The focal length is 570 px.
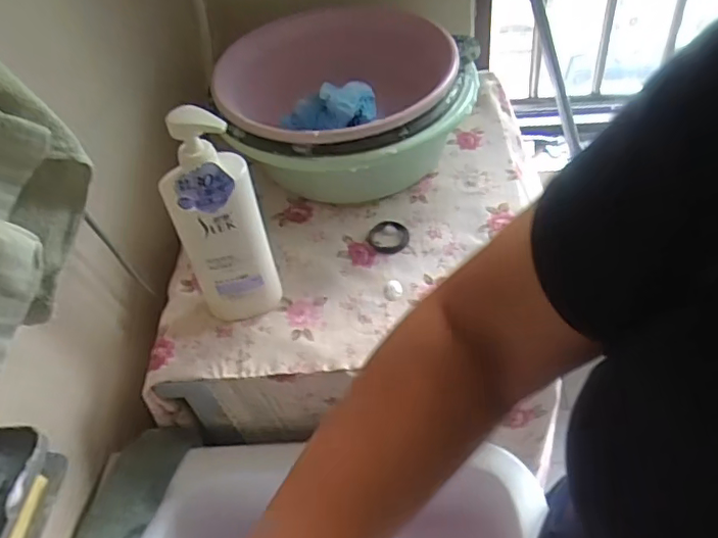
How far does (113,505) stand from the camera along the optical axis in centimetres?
66.9

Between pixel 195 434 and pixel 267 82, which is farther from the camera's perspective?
pixel 267 82

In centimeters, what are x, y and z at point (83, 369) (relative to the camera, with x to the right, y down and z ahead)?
(-31.1, 11.2, 69.9)

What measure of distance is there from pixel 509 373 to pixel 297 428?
472mm

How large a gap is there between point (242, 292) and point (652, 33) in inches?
41.44

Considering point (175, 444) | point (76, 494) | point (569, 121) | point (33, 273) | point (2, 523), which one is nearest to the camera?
point (33, 273)

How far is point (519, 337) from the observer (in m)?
0.294

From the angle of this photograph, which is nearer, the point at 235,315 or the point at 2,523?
the point at 2,523

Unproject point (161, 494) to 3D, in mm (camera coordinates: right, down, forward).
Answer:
(-220, 254, 698)

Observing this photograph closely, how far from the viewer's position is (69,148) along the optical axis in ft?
1.373

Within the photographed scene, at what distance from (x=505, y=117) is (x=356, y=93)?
29.6 cm

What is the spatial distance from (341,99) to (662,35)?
2.693 ft

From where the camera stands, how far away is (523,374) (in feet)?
1.004

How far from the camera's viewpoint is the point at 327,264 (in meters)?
0.768

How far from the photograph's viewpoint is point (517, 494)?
609 mm

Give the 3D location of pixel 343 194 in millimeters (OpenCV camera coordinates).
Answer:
(-20, -104, 792)

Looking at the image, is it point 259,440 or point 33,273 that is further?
point 259,440

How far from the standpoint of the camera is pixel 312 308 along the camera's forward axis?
718 mm

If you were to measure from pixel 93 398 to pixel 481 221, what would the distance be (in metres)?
0.525

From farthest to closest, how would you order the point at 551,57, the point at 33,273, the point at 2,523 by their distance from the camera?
the point at 551,57, the point at 2,523, the point at 33,273

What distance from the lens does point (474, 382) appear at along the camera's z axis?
305mm

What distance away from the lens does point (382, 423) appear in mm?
297

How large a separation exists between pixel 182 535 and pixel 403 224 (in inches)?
17.75
